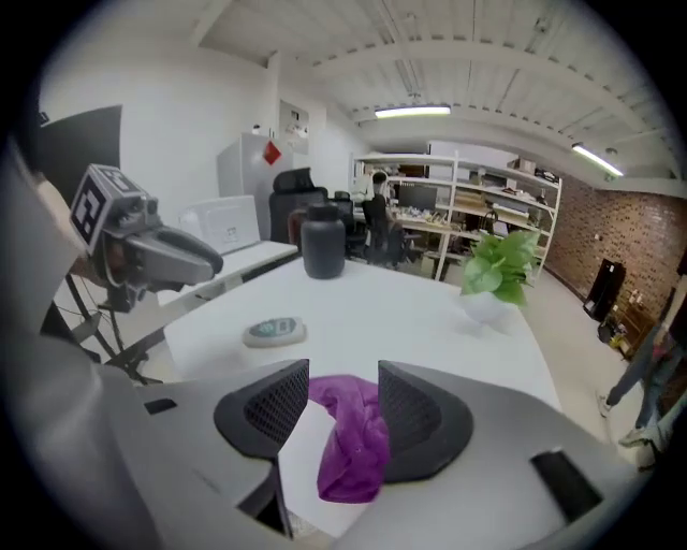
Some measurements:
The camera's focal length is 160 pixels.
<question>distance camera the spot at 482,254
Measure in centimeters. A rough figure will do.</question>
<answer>about 30 centimeters</answer>
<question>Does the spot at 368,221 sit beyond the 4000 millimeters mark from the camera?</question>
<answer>no</answer>
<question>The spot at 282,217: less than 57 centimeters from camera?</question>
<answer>no</answer>
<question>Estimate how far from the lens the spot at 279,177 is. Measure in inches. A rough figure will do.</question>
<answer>about 41 inches</answer>
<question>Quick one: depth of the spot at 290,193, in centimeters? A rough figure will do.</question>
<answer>about 110 centimeters</answer>
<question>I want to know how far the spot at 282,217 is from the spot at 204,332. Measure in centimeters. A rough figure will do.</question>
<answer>about 105 centimeters</answer>
